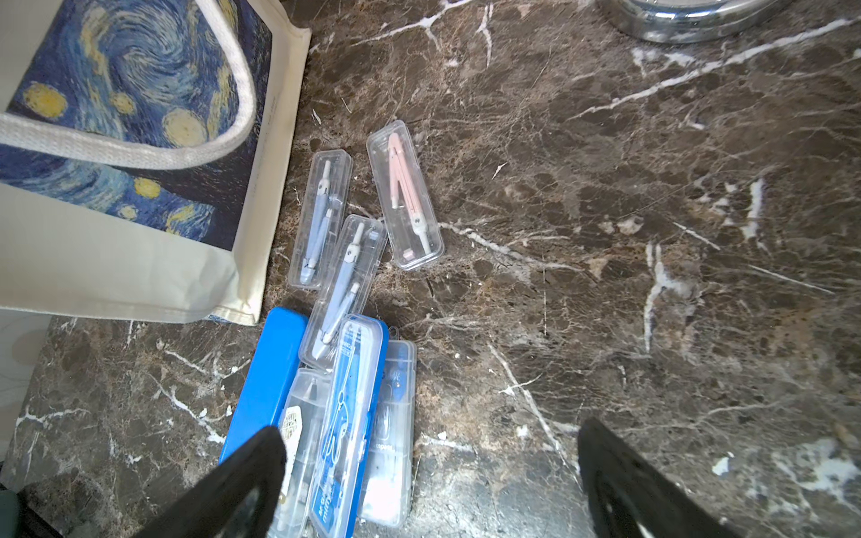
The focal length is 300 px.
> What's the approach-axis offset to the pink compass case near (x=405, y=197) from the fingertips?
21.3 centimetres
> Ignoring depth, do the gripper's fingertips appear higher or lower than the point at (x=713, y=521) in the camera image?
higher
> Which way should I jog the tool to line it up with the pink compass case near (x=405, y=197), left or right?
left
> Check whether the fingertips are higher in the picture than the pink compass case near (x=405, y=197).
no
